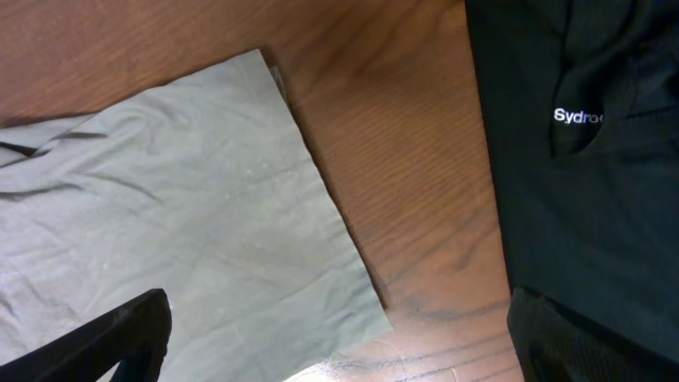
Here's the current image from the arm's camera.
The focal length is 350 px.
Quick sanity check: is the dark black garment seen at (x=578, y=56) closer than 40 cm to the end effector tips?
Yep
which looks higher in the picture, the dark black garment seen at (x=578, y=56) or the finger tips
The dark black garment seen at (x=578, y=56)
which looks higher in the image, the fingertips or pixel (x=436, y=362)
The fingertips
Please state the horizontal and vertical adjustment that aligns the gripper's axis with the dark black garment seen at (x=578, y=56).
18.2 cm to the right, then 5.6 cm up
